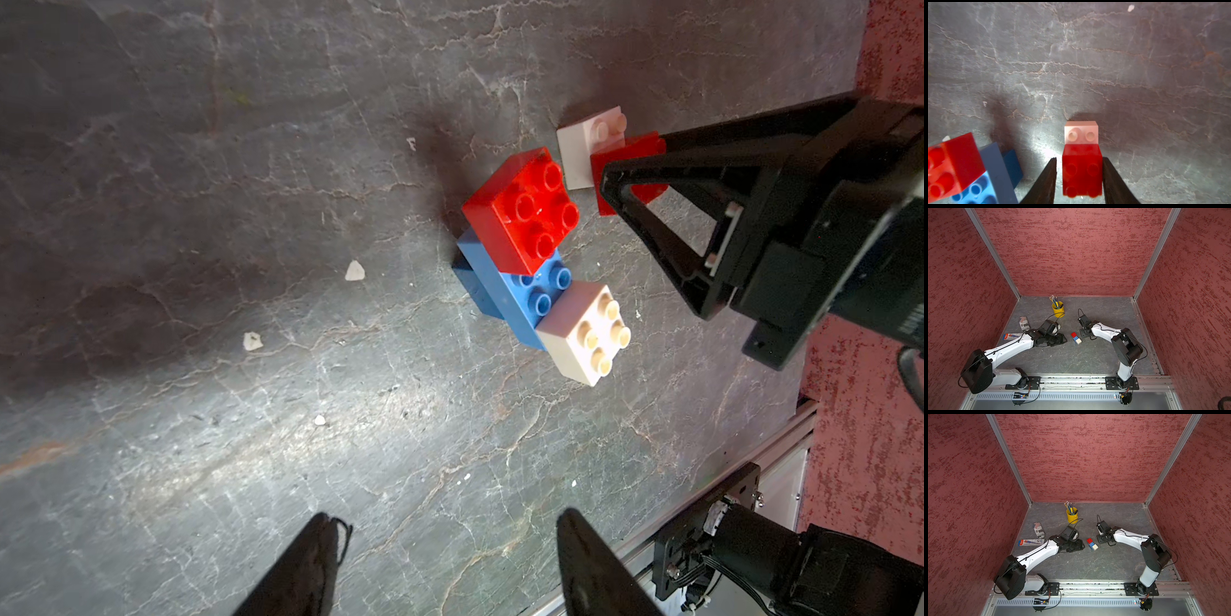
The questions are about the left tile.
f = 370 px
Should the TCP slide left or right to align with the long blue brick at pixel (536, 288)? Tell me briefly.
Hmm, right.
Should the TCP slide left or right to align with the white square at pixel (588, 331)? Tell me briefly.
Hmm, right.
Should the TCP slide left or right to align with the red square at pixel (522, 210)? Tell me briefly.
Hmm, right.
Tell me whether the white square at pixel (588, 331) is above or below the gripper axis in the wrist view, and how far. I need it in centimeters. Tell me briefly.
Target offset 1.4 cm up.
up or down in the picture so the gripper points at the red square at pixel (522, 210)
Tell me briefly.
Go up.
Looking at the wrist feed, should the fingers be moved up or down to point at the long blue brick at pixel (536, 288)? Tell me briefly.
Move up in the image.
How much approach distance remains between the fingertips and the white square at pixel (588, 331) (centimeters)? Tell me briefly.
It's 7.5 cm.
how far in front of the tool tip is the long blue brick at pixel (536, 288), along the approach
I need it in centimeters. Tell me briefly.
9.4 cm along the approach axis.
